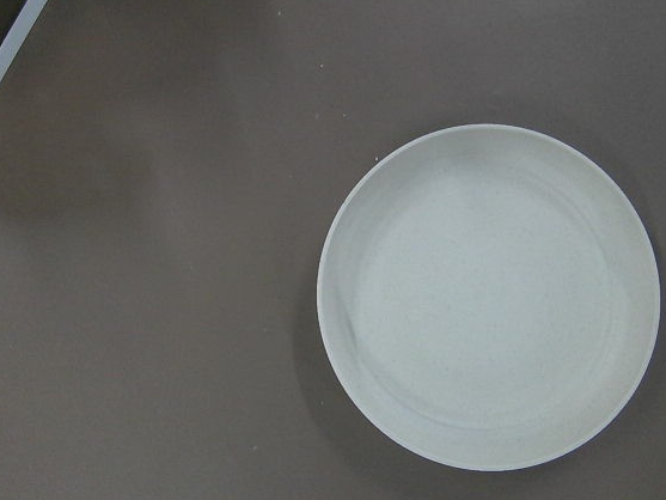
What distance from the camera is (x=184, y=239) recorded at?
1.166ft

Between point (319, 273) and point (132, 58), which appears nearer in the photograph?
point (319, 273)

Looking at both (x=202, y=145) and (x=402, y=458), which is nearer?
(x=402, y=458)

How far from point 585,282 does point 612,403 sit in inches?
2.90

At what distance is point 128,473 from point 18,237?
16.4 centimetres

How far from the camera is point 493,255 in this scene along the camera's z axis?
350 mm

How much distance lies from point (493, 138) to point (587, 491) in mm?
221

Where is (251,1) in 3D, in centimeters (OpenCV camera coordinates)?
(-5.4, -16.6, 37.5)

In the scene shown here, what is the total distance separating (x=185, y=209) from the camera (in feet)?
1.18

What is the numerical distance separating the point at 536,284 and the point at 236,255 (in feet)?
0.62

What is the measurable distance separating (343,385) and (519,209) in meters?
0.16

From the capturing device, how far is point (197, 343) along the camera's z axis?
0.35 m

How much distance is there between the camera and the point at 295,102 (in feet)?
1.20

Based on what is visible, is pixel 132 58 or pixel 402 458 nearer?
pixel 402 458

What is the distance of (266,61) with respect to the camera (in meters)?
0.37

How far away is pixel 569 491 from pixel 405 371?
0.12 meters

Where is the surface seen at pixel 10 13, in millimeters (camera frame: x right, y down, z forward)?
(-207, -151, 357)

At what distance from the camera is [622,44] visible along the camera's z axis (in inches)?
14.50

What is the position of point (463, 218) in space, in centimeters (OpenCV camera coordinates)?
(8.3, -2.0, 35.3)

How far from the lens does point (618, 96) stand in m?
0.36

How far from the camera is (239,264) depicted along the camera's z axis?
353 mm
